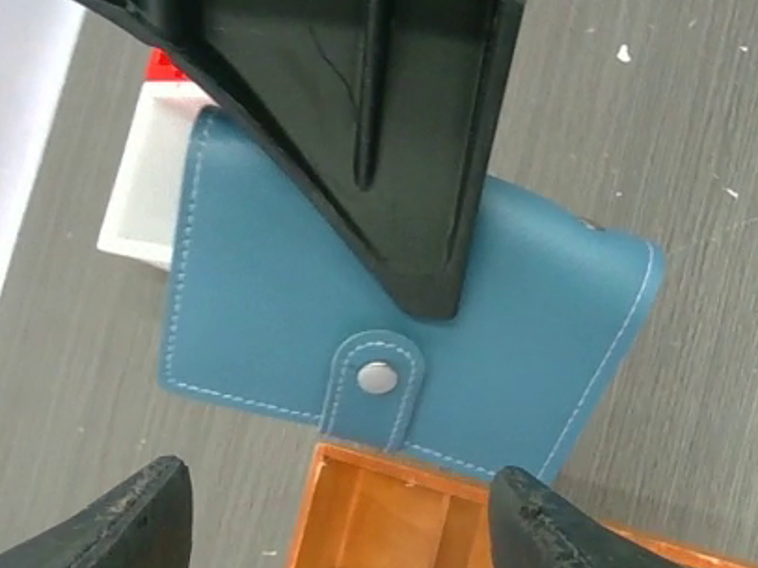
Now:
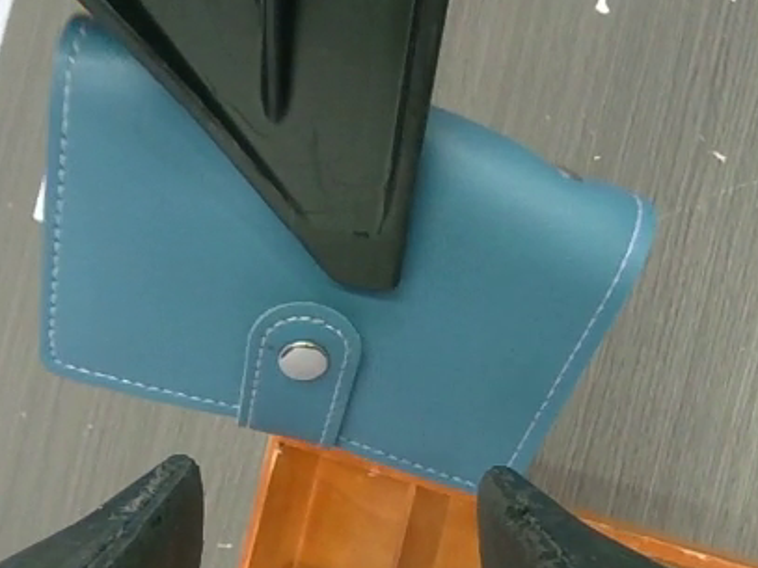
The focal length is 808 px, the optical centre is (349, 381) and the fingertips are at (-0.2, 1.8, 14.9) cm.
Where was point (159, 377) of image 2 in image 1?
[256, 392]
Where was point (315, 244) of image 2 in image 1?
[391, 284]
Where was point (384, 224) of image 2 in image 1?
[446, 268]
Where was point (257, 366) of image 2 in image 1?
[340, 382]
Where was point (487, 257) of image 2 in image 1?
[527, 294]
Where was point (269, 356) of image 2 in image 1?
[350, 374]
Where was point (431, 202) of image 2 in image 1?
[483, 250]
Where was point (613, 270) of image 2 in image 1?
[630, 303]
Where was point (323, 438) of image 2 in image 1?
[390, 442]
